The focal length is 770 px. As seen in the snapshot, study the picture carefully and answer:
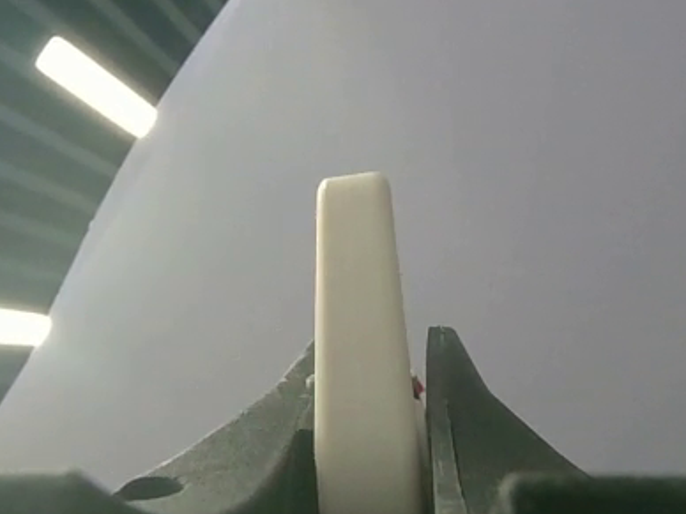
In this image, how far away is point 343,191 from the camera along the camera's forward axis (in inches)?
4.89

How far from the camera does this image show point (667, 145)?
75.2 cm

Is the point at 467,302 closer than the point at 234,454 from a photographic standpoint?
No

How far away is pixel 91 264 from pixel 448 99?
440 mm

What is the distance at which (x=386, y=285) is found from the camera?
0.111 m

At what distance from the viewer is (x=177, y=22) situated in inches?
107.04

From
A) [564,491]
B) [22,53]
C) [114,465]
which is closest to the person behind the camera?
[564,491]

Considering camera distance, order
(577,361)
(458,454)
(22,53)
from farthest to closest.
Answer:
1. (22,53)
2. (577,361)
3. (458,454)

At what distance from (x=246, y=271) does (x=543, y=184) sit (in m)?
0.331

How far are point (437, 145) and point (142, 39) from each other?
207.1 cm

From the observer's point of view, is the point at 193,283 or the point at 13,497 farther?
the point at 193,283

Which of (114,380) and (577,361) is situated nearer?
(577,361)

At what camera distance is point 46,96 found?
247.3 cm

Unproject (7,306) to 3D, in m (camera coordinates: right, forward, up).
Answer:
(-1.207, 2.925, -0.178)

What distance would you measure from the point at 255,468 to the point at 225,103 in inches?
32.74

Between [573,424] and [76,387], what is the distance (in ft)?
1.768

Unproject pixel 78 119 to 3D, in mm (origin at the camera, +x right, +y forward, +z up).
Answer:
(-865, 2629, 458)

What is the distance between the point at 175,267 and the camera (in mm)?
870

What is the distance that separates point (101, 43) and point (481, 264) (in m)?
2.058

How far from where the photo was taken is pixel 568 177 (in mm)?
774

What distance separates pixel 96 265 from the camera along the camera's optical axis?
0.895 m

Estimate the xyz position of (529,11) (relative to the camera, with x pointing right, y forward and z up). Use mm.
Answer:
(201, 803, 264)

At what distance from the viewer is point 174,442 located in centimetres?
84.7
